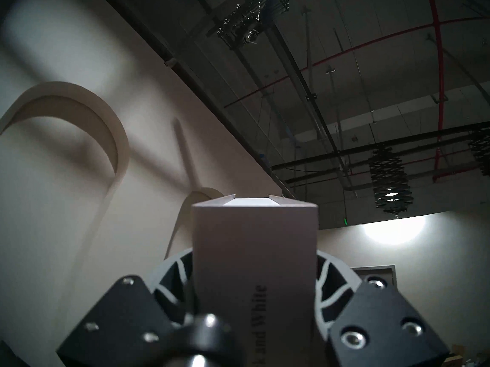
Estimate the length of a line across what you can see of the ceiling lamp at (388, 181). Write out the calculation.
True span ~ 31.1 cm
Edge pixels: (372, 184), (407, 179)
Apparent span = sqrt((407 - 372)**2 + (184 - 179)**2) = 35 px
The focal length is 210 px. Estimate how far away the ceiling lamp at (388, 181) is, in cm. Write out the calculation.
Depth = focal length * true span / apparent span = 210 * 31.1 / 35 = 186.6 cm
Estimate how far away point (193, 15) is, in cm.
283.1
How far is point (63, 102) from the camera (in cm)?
115.7
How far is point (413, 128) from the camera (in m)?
4.335
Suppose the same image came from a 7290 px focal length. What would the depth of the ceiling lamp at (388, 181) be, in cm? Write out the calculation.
Depth = focal length * true span / apparent span = 7290 * 31.1 / 35 = 6477.7 cm
